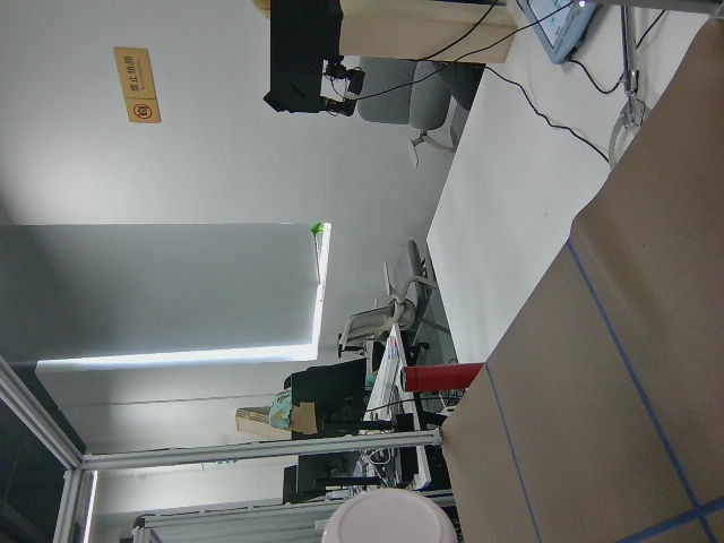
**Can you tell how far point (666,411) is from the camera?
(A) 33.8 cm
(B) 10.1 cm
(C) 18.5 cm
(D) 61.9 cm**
D

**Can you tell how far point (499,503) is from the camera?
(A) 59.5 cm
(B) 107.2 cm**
B

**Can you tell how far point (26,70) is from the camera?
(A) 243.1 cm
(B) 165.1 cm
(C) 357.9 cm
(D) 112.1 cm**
A

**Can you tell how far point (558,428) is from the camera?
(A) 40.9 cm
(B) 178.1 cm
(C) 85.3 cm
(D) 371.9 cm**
C

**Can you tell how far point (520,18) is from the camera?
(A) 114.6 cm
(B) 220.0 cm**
A

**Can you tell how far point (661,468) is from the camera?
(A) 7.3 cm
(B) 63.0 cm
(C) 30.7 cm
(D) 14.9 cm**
B

